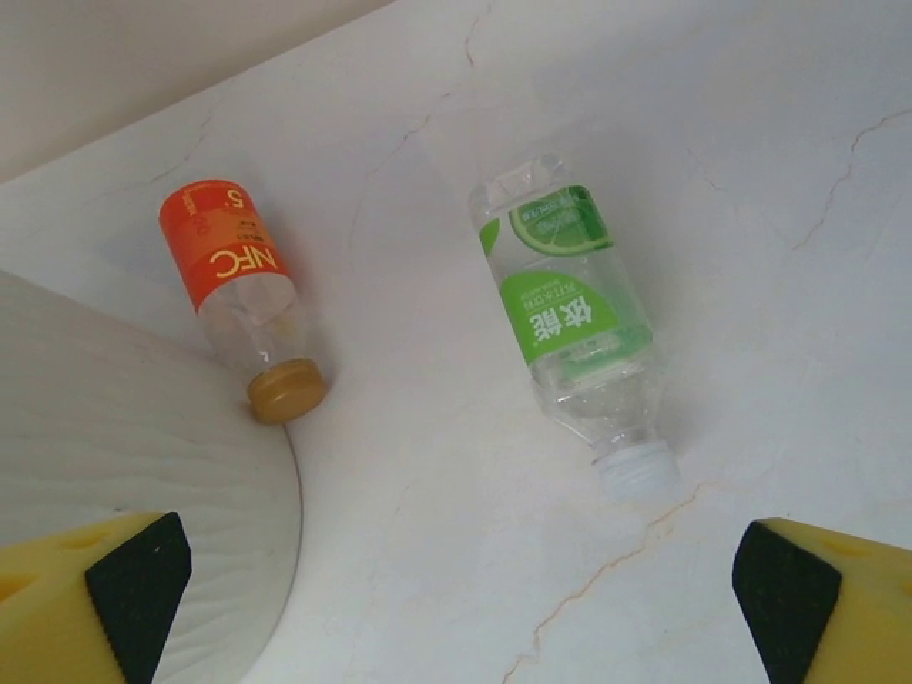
how far and which way, in camera directions (left/right, up/down, forward/back), is the orange label @ [214, 228] from the green label @ [556, 309]? Use mm.
Left: 183mm, up: 52mm and forward: 81mm

Is the green label @ [556, 309] thinner than 78mm in width? (Y/N)
Y

